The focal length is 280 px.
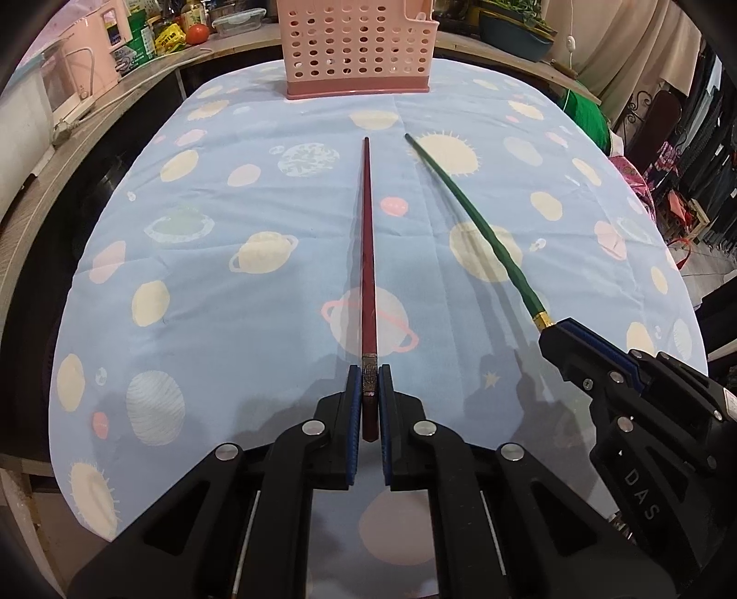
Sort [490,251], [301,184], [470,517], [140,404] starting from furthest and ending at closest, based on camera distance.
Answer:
[301,184] > [490,251] > [140,404] > [470,517]

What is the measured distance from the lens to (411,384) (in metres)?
0.138

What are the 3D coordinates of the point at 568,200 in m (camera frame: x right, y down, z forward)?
(0.189, -0.094, 0.210)

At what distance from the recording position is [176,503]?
42mm

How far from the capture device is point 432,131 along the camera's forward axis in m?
0.240

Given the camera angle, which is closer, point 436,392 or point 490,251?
point 436,392

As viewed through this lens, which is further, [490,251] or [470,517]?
[490,251]

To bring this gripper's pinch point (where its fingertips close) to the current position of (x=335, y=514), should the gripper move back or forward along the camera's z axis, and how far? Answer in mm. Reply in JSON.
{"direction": "back", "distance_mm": 24}

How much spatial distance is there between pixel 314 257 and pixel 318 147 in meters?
0.120

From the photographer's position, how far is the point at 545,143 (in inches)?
10.08

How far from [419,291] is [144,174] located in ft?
0.992

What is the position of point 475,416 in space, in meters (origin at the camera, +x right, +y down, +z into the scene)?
(0.055, 0.061, 0.131)

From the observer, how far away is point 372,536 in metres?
0.102

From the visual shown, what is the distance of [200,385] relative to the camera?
130 mm

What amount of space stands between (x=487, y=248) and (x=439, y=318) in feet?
0.214

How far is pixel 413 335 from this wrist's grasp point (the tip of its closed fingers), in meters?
0.034

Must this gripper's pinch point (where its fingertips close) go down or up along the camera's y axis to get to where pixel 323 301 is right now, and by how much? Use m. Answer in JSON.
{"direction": "up", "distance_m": 0.034}

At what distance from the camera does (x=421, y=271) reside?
0.549 feet

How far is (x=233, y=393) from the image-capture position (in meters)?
0.130

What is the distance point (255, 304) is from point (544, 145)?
1.134 ft

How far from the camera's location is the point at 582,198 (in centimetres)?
21.5

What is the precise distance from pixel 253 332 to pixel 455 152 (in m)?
0.223

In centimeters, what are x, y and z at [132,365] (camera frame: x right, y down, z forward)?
(-15.0, 4.2, 13.0)

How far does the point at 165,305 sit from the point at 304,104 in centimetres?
26.0

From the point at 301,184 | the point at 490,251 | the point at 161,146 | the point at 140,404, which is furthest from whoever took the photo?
the point at 161,146

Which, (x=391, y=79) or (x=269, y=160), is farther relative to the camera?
(x=391, y=79)

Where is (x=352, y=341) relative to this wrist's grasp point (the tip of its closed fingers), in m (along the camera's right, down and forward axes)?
(-0.009, -0.013, 0.016)
